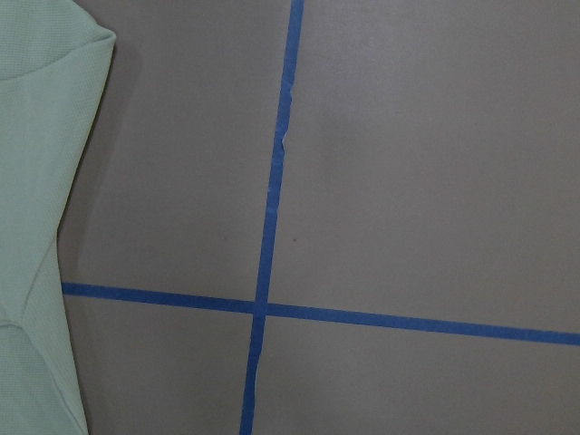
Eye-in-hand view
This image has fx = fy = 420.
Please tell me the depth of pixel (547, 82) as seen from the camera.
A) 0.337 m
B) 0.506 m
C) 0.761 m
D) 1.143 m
A
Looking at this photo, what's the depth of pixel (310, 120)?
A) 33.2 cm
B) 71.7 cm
A
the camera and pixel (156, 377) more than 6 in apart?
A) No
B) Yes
B
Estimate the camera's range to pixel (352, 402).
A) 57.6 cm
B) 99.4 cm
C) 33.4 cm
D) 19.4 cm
C
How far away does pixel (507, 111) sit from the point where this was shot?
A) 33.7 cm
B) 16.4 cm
A
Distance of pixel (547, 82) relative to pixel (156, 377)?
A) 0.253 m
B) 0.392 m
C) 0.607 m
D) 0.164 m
B
